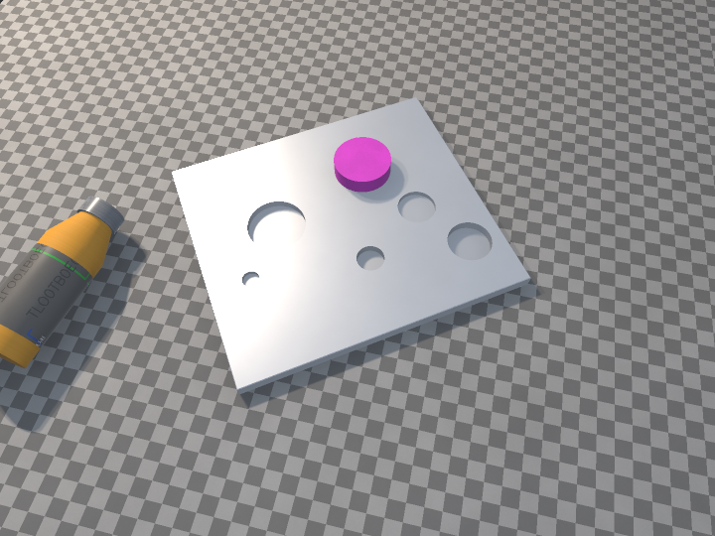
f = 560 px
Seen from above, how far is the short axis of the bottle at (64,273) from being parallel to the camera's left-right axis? 25 deg
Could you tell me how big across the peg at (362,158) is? 4.5 cm
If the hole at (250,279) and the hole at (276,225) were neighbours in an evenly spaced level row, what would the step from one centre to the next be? 4.9 cm
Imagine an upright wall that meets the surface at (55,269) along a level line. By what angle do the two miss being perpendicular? 34 deg
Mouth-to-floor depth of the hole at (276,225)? 0.6 cm
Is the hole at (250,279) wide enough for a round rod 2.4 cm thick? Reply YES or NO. NO
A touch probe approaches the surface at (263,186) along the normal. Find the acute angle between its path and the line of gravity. 0 deg
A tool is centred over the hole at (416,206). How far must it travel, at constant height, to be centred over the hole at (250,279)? 13.8 cm
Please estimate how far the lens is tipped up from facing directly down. 29 deg
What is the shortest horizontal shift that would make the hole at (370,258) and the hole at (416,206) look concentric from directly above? 5.8 cm
